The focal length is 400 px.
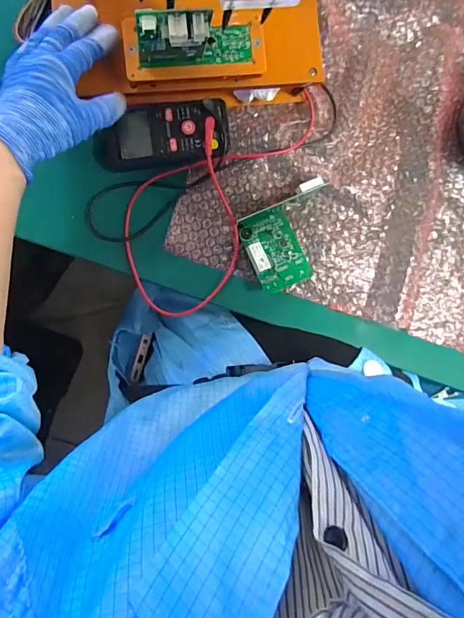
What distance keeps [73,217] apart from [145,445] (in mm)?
231

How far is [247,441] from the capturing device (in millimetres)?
222

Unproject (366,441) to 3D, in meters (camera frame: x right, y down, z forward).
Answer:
(0.066, 0.064, 0.223)

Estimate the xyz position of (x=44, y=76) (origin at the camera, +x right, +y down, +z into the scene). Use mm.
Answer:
(-141, -175, 267)

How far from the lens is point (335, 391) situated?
0.855ft

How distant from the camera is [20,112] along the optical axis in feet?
0.855

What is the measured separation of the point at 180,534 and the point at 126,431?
4.96 inches

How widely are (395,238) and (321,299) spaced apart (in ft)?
0.345

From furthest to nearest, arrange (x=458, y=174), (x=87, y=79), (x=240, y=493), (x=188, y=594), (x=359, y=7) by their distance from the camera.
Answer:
(x=458, y=174), (x=359, y=7), (x=87, y=79), (x=240, y=493), (x=188, y=594)

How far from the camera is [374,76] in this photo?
0.421m

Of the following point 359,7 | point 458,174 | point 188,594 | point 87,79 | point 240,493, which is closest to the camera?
point 188,594

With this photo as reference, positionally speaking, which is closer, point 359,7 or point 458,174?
point 359,7

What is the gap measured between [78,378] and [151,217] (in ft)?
2.646

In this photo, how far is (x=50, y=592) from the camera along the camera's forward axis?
200mm

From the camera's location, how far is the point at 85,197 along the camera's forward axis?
38.9cm

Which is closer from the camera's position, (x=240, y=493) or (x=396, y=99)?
(x=240, y=493)

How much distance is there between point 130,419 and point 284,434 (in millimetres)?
136

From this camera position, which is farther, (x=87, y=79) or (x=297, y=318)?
(x=297, y=318)

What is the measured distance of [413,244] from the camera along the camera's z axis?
17.46 inches

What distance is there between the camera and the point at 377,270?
45.6 cm

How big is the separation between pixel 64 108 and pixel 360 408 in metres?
0.285

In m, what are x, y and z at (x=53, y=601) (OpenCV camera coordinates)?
(-0.082, 0.131, 0.199)

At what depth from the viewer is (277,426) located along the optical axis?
0.229 metres
